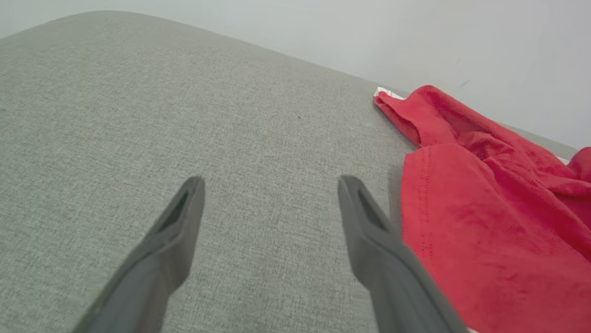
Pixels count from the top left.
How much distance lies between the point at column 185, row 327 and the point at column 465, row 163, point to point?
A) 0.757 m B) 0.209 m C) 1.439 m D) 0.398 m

B)

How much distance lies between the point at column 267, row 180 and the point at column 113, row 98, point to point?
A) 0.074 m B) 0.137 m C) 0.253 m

B)

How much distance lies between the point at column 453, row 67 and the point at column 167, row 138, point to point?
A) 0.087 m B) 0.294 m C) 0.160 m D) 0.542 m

D)

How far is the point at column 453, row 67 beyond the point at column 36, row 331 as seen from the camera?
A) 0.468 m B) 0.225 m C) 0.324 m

A)

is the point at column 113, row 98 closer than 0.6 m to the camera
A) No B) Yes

B)

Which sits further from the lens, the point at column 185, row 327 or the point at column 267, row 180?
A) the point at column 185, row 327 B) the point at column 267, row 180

B)

